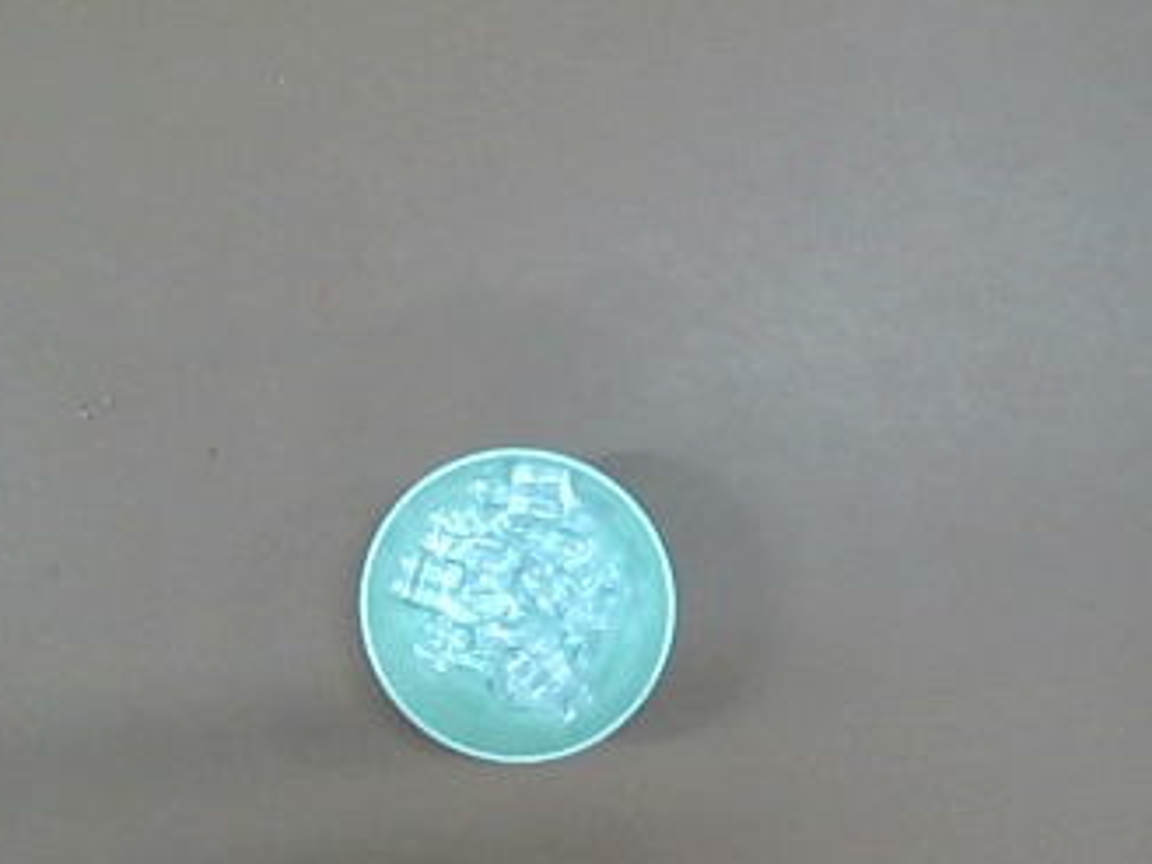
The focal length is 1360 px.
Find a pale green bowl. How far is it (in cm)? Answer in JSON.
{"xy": [453, 708], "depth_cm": 59.7}
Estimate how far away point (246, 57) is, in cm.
61.0
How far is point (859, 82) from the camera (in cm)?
60.9
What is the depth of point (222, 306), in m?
0.62
